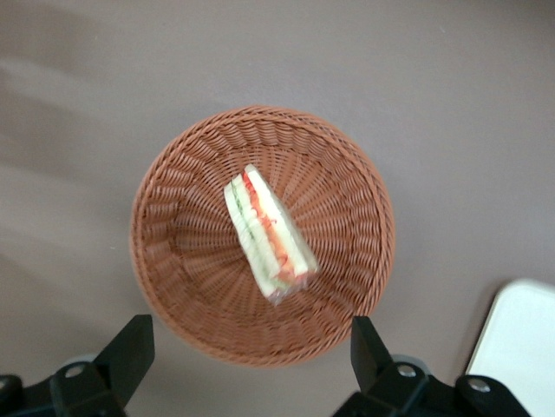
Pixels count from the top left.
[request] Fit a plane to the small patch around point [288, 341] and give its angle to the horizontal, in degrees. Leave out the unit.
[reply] 57
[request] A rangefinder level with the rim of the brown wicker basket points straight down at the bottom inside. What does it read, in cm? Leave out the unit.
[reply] 4.4
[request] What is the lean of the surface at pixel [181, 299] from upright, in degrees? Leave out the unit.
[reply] 34
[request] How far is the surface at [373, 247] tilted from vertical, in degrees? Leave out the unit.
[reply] 27
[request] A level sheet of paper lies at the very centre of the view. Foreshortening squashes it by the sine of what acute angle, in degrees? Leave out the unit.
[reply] 84
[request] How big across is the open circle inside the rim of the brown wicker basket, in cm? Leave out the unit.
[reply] 27.5
